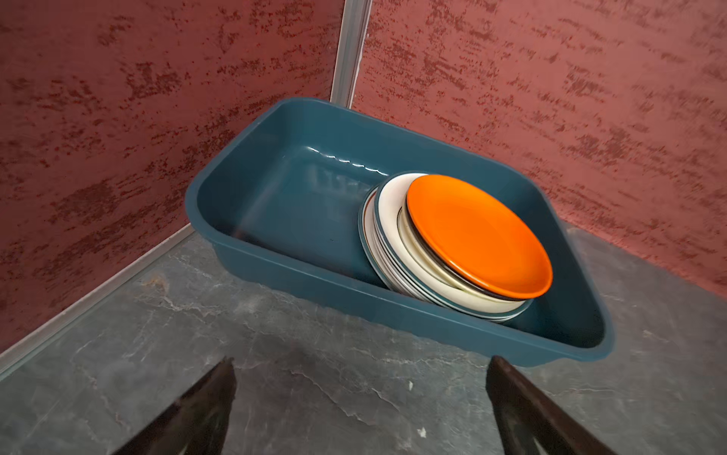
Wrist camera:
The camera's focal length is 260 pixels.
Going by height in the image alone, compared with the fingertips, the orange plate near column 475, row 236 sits higher.
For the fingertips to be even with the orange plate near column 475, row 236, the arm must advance 158mm.
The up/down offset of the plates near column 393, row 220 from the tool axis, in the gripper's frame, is 22mm down.
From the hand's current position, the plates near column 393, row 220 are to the right.
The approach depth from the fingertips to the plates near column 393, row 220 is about 168mm.
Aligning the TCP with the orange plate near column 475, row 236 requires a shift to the right.
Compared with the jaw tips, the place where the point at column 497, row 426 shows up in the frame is lower.
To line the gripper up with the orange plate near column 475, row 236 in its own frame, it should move 115mm to the right and 33mm down.
